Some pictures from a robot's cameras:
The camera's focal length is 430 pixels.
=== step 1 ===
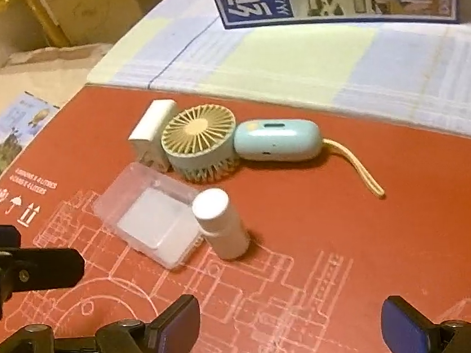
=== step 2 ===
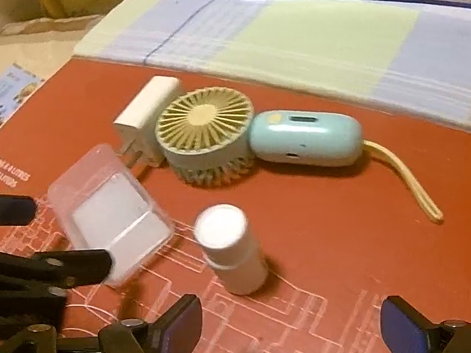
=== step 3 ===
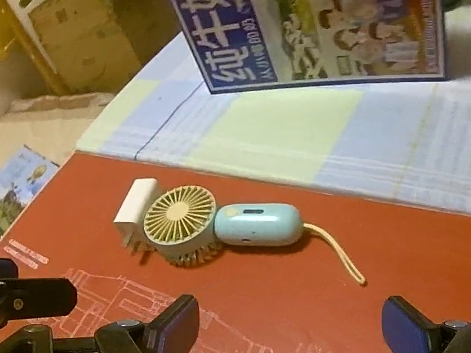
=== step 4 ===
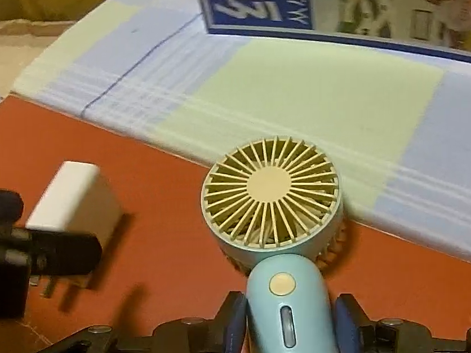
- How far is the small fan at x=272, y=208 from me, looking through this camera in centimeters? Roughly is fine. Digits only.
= 15
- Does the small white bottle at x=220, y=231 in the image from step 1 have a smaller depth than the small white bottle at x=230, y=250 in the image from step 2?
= nope
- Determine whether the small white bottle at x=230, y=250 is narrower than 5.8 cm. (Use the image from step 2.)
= yep
